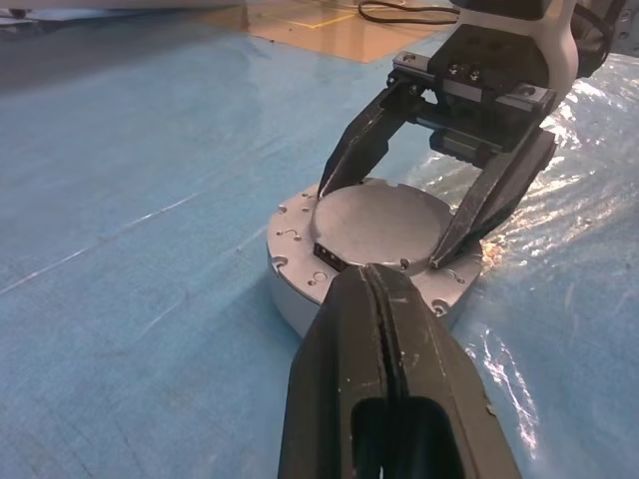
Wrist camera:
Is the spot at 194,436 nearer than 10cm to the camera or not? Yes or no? No
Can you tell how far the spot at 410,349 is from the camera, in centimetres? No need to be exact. 6cm
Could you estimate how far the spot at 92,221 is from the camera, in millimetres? 230mm
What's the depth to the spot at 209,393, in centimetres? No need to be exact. 15cm
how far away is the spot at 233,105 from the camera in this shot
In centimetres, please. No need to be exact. 37cm
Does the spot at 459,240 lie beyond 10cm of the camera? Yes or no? Yes
